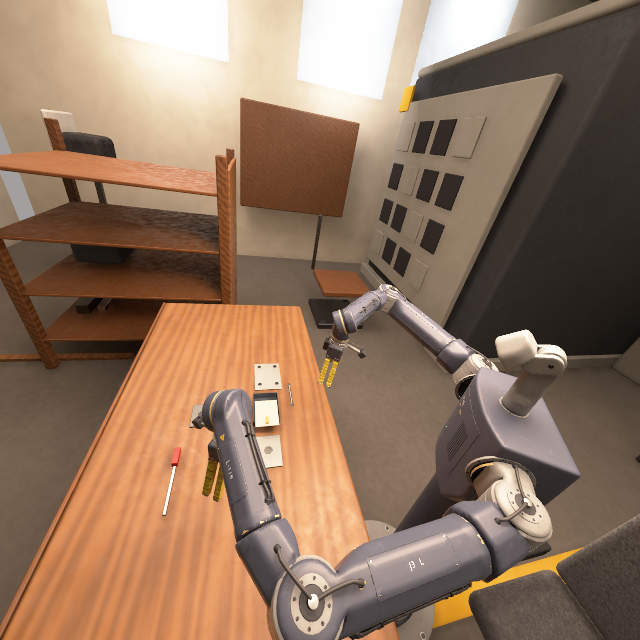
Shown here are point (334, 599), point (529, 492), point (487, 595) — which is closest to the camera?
point (334, 599)

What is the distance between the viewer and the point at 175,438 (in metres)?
1.034

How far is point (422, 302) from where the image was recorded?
331.7 centimetres

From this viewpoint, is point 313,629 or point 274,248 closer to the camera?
point 313,629

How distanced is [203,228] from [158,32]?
2.939m

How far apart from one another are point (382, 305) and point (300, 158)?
12.675 ft

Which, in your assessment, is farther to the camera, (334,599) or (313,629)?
(334,599)

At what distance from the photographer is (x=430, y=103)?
3220 millimetres

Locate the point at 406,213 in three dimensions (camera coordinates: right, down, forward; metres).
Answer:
(1.165, -1.435, 3.676)

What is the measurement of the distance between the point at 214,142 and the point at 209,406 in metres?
4.602

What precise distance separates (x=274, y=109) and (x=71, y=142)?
2.378m

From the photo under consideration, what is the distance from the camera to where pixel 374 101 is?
4130mm

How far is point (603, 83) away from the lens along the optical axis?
1.748 m

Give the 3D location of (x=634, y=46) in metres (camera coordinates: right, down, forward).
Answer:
(1.894, -1.647, 1.642)

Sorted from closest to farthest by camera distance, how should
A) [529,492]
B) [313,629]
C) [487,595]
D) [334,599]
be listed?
[313,629], [334,599], [529,492], [487,595]

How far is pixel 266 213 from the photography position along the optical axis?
15.353 ft

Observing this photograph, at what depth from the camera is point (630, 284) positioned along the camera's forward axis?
9.408ft

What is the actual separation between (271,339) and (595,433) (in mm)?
3192

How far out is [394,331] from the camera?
11.696ft

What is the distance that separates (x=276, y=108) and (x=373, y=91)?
4.976ft

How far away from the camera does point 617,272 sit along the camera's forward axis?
272.1cm

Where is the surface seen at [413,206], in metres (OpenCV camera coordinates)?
(1.207, -1.466, 3.523)
